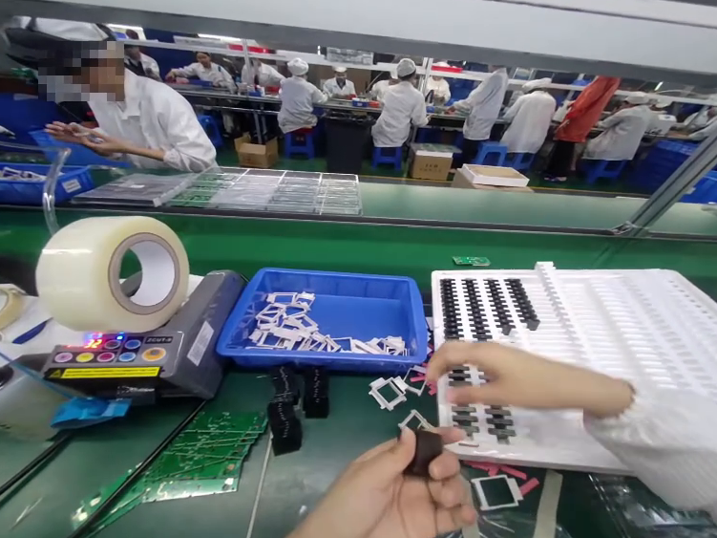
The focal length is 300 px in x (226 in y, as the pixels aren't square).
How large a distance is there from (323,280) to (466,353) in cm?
29.2

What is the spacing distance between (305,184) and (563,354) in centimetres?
90.7

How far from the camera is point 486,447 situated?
297 mm

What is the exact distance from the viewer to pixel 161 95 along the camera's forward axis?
945 millimetres

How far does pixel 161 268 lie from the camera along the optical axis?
31.5 cm

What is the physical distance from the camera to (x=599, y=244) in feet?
2.929

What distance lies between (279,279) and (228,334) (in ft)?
0.493

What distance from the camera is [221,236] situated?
137.1 cm

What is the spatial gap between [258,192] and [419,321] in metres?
0.739

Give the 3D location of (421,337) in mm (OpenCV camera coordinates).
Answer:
(83, 117, 391)

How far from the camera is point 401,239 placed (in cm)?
128.2

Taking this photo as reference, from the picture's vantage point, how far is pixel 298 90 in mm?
2746

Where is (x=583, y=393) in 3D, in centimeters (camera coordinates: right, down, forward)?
(16.3, 11.9, 21.5)

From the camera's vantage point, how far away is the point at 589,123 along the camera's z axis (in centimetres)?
304.4

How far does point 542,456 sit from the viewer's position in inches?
11.42

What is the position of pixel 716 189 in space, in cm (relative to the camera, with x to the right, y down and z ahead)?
(298.5, -87.7, 226.6)

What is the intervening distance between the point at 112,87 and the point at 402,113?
264.9 cm
